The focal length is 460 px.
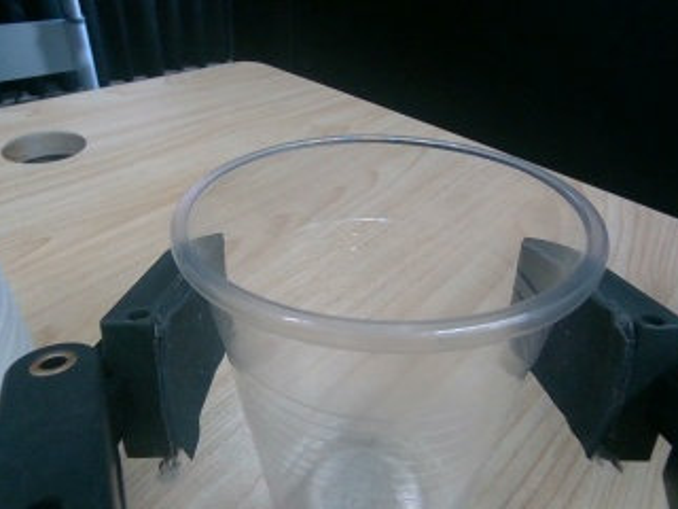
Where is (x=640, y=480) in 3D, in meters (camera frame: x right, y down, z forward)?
(0.100, 0.074, 0.153)

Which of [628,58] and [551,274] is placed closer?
[551,274]

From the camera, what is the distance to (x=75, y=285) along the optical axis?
19.8 centimetres

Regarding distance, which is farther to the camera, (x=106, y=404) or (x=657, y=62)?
(x=657, y=62)

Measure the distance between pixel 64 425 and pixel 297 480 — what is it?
0.155 feet

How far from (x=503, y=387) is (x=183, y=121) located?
1.094ft

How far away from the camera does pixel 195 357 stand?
82 millimetres

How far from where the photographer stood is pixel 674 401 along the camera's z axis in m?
0.068

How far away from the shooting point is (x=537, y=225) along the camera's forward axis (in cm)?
9.6

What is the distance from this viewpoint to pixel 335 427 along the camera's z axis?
7.2 cm

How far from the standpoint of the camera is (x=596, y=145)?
911 mm

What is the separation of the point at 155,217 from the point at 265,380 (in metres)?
0.197

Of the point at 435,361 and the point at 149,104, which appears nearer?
the point at 435,361

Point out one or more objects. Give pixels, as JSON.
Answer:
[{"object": "clear plastic cup", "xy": [388, 317]}]

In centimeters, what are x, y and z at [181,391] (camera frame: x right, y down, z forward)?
(-2.7, 2.3, 7.7)

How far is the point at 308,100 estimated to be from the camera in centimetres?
40.6

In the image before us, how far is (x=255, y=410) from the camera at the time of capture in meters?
0.083

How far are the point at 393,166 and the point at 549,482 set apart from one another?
0.375 ft
